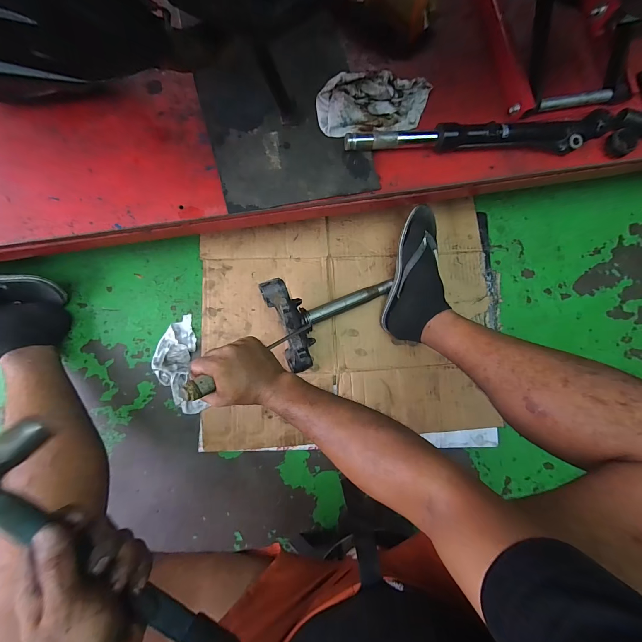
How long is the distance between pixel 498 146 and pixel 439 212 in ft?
0.518

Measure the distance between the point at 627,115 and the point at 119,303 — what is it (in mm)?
1029

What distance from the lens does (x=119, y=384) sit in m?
0.581

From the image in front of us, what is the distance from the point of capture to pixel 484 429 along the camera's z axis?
24.77 inches

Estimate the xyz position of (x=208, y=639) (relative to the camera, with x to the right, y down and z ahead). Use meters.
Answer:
(-0.108, 0.304, 0.282)

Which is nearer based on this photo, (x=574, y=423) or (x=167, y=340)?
(x=574, y=423)

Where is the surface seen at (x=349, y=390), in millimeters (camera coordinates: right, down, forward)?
(60, 144, 611)

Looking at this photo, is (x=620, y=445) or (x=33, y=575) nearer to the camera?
(x=33, y=575)

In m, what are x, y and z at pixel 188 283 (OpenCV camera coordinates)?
(-0.274, -0.077, 0.609)

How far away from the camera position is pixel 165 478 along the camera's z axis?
0.572 m

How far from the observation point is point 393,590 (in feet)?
0.979

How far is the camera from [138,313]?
0.594 metres

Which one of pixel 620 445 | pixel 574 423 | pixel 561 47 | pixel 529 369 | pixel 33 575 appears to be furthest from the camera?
pixel 561 47

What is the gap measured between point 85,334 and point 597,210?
1163 millimetres

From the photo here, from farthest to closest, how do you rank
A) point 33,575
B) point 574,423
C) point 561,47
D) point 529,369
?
point 561,47 > point 529,369 > point 574,423 > point 33,575

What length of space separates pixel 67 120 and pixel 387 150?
52.7 cm

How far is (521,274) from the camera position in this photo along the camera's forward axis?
26.46 inches

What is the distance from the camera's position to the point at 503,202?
2.229 ft

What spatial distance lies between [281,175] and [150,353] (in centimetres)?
42.5

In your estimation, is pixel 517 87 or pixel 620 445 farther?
pixel 517 87

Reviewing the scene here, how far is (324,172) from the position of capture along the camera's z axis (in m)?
0.505

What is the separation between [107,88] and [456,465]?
0.747 meters

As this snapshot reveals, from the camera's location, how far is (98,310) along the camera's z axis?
59.0 cm
